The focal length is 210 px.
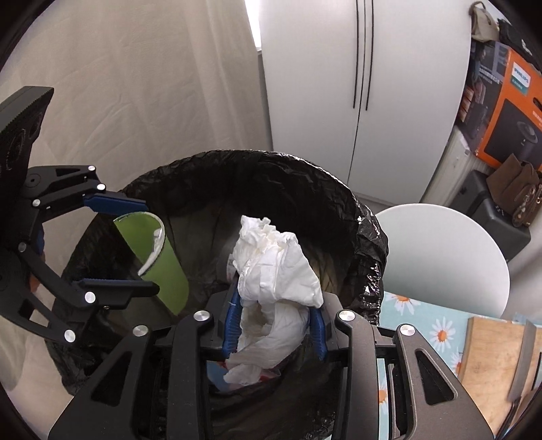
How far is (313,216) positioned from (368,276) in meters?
0.08

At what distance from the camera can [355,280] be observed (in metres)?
0.12

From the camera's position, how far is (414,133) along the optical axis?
0.79 metres

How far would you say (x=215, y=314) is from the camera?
0.08 metres

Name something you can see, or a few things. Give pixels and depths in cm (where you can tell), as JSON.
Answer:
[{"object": "crumpled white paper tissue", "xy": [274, 271], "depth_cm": 8.5}, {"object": "cup", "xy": [159, 257], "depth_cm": 12.2}, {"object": "cleaver", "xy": [522, 362]}, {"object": "wooden chopping board", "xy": [491, 359]}, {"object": "daisy-print blue tablecloth", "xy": [437, 325]}]

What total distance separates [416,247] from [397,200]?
1.07 meters

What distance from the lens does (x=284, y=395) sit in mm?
140

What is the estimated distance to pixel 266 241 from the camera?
0.333 feet

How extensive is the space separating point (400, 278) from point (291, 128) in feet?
3.43

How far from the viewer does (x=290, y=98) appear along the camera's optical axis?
37.58 inches

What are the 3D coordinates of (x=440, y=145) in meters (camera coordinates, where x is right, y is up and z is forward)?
(0.871, 0.408, 0.742)

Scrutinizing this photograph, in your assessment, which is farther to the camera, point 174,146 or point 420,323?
point 174,146

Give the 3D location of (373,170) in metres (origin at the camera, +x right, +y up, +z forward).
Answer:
(0.601, 0.319, 1.085)

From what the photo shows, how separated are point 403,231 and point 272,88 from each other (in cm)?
100.8

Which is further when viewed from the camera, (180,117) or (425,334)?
(180,117)

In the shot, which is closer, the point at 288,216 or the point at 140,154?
the point at 288,216

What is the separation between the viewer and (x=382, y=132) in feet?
2.88

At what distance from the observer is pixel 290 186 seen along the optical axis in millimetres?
170
